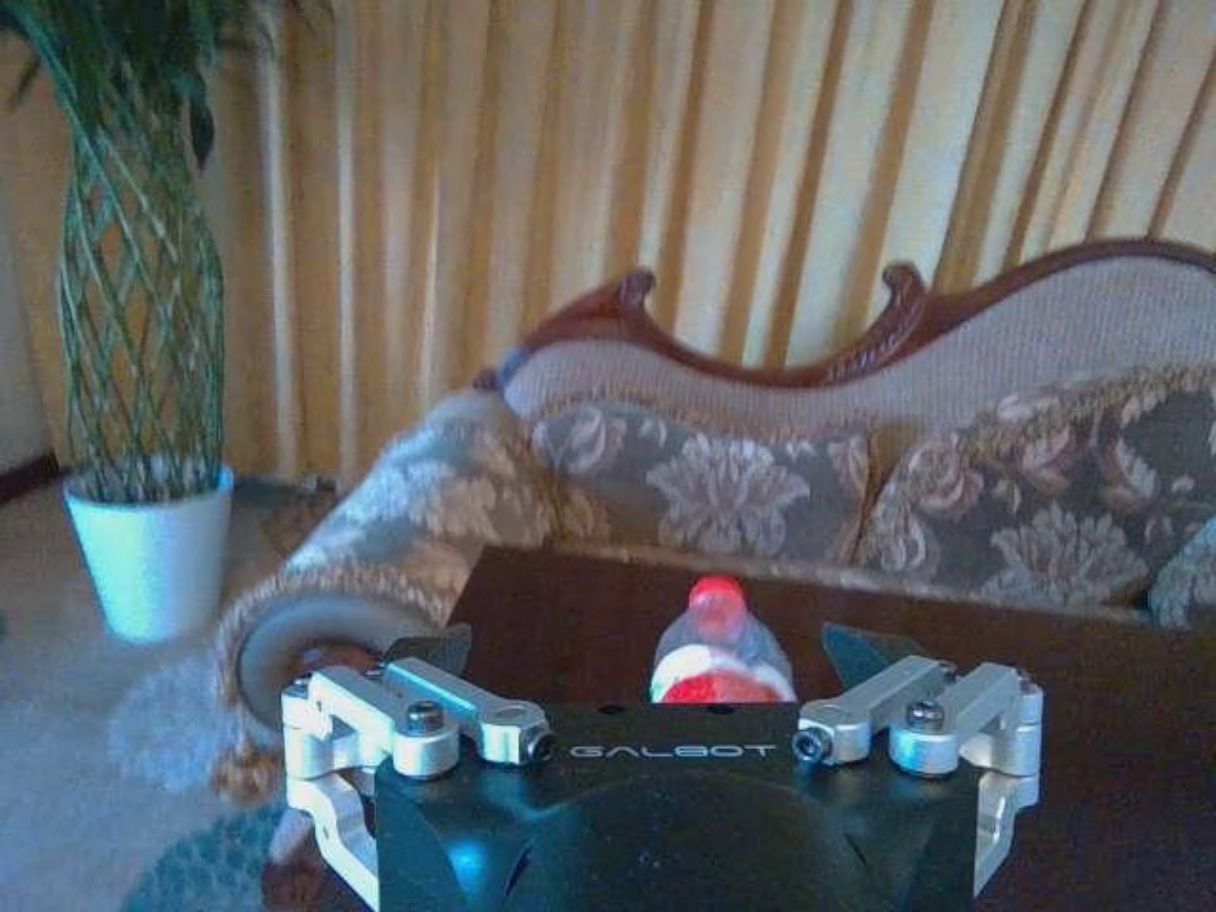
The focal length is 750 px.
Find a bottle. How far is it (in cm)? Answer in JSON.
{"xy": [715, 656], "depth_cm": 34.9}
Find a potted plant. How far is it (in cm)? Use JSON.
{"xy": [124, 61], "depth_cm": 136.2}
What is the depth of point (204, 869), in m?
1.179
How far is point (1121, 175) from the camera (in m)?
2.038
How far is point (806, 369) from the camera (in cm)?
169.6
